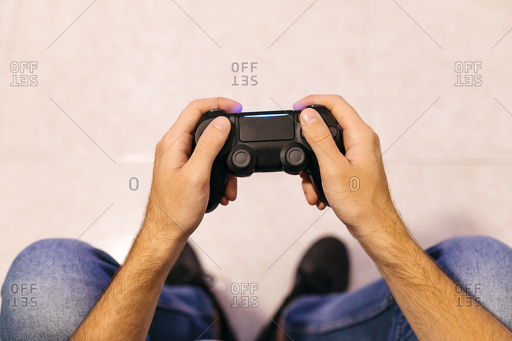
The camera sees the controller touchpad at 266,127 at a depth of 59.5 centimetres.
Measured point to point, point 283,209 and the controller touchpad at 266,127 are 24.8 centimetres apart.
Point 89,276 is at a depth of 62.7 centimetres.
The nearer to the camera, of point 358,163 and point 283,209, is point 358,163.
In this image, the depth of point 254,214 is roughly 82.0 centimetres.
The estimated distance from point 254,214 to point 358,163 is 29.8 centimetres.
